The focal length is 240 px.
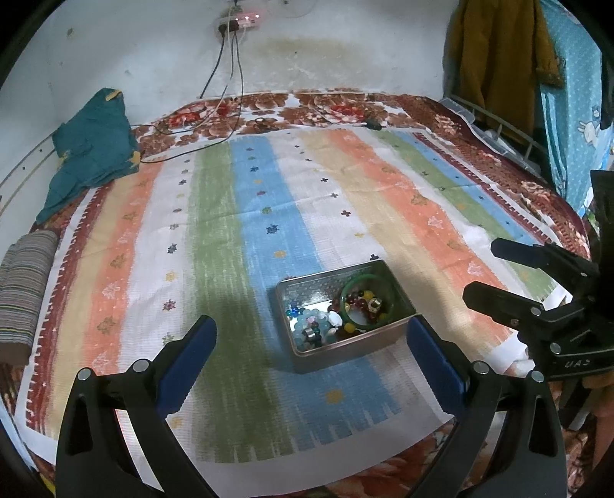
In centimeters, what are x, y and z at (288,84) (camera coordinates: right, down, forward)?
(-10.3, -76.0, 86.4)

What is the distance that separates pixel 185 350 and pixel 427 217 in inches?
19.68

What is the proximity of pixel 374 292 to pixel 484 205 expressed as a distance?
0.491 m

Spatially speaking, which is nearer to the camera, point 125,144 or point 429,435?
point 429,435

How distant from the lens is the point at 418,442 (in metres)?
0.175

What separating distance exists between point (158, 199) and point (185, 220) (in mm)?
131

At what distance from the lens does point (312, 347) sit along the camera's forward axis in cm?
27.4

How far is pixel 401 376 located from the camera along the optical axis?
0.238 metres

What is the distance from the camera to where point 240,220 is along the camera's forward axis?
1.409ft

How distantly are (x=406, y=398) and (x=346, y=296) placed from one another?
0.157m

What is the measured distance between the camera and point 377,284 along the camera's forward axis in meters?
0.304

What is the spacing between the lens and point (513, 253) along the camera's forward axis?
6.08 inches

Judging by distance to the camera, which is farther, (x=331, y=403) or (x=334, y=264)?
(x=334, y=264)

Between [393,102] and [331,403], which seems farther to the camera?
[393,102]

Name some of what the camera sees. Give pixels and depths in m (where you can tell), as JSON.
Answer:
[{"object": "metal tin", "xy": [347, 347], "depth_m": 0.227}, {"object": "striped woven cloth", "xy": [238, 238], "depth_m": 0.399}, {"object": "smooth green bangle", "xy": [365, 303]}]

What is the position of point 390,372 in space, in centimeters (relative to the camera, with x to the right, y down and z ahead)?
(9.5, 14.3, 24.6)

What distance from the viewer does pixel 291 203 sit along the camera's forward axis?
0.463 m

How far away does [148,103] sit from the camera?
69.2 centimetres
